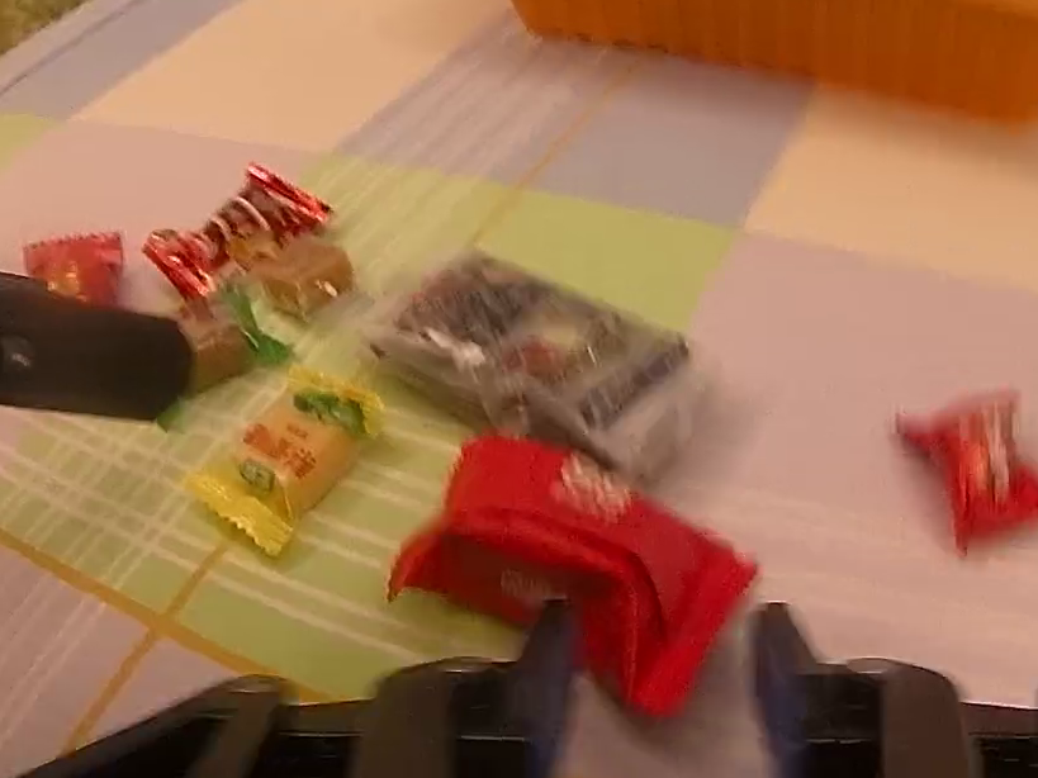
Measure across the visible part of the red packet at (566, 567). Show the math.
Real size ≈ 4.8 cm
Opposite edges: (441, 507), (716, 640)
Size in the image = √((716 - 441)² + (640 - 507)²) = 305 px
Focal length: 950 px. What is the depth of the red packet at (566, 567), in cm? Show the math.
Depth = focal length × real size / size in the image = 950 × 4.8 / 305 = 15.0 cm
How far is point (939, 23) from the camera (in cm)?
30.3
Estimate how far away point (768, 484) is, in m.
0.213
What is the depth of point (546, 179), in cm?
30.1
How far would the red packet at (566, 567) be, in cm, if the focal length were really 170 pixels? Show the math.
Depth = focal length × real size / size in the image = 170 × 4.8 / 305 = 2.7 cm
